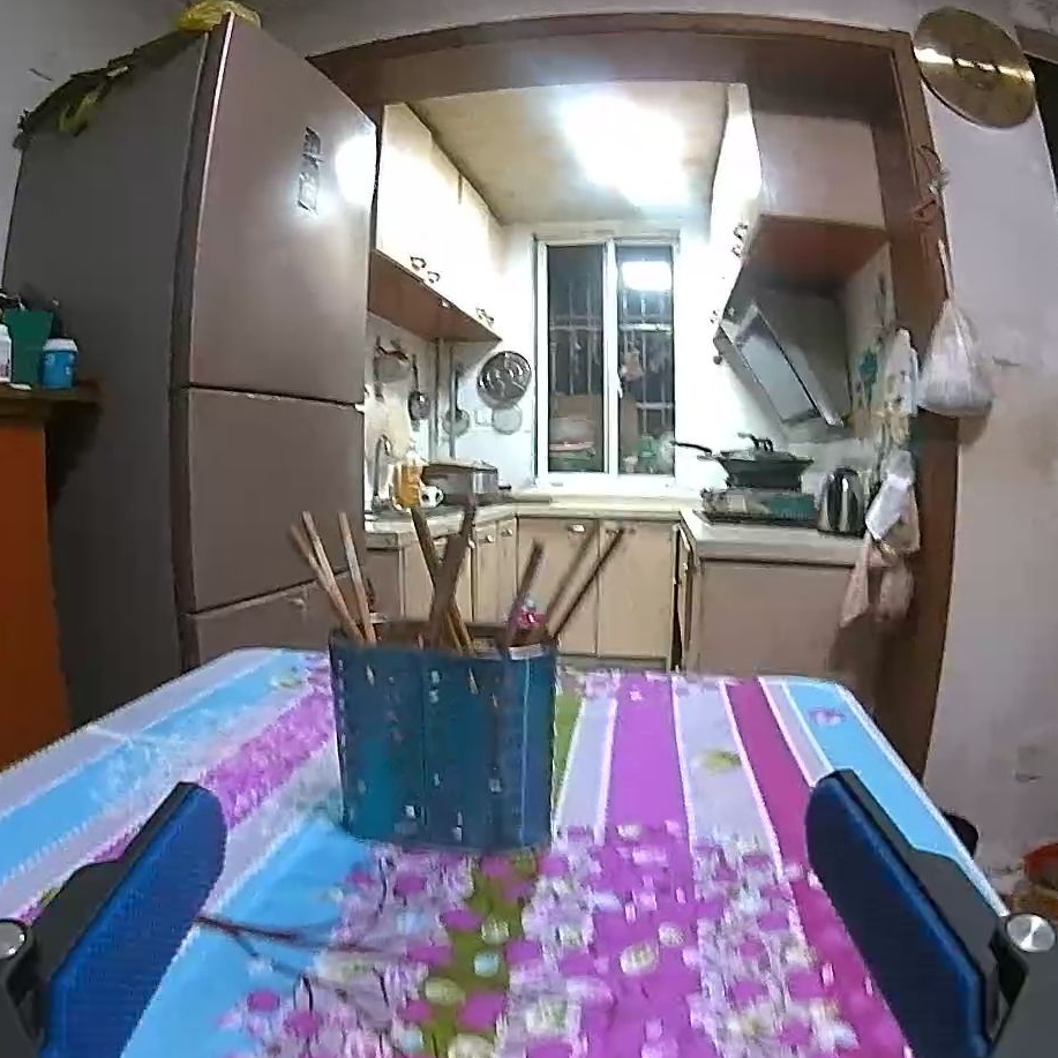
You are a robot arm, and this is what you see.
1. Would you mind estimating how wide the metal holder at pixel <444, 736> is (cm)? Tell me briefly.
Around 13.9 cm across.
